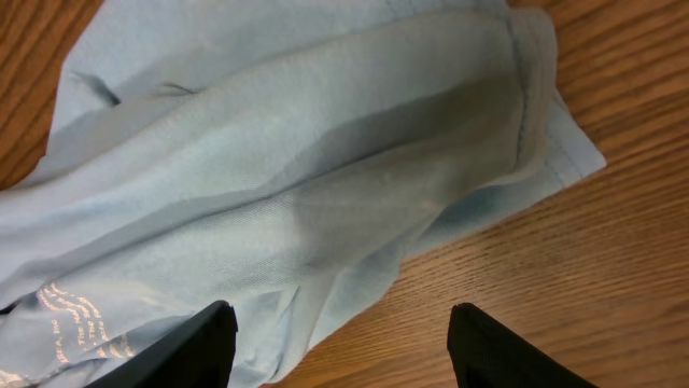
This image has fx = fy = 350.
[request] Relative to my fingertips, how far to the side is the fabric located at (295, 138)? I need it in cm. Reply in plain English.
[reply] 1.9 cm left, roughly.
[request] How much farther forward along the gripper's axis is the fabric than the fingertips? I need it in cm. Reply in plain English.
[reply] About 6.8 cm, forward only.
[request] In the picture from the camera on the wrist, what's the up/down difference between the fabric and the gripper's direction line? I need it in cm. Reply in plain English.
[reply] Shift 3.2 cm up to line up.
